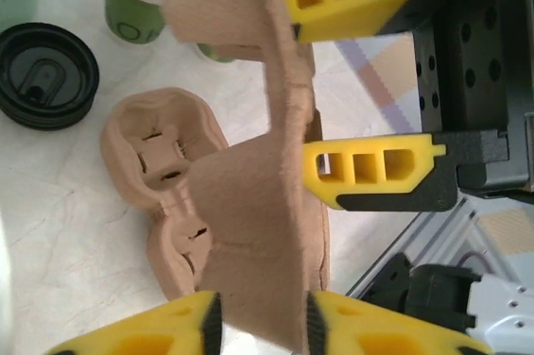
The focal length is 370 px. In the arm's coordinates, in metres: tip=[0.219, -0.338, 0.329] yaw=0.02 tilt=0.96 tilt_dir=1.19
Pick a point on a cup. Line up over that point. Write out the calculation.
Cup: pixel (132, 8)
Going straight down, the gripper lands at: (99, 323)
Gap right in the picture ≈ -0.024 m (measured in the arm's xy plane; from this camera angle, the point appears right of the landing spot)
Gap up in the picture ≈ 0.302 m
Picture right, in the arm's axes = (cos(yaw), sin(yaw)) = (cos(0.02), sin(0.02)) = (1.000, 0.020)
Picture up, in the arm's axes = (-sin(yaw), cos(yaw)) = (-0.020, 1.000)
Move = gap right * picture right + gap up * picture up = -0.024 * (1.000, 0.020) + 0.302 * (-0.020, 1.000) = (-0.030, 0.302) m
Goal = tip + move = (0.219, -0.338) + (-0.030, 0.302) = (0.189, -0.036) m
Distance to move = sqrt((-0.030)^2 + 0.302^2) = 0.303 m
Lined up before moving (within 0.02 m)? 0.303 >= 0.02, so no
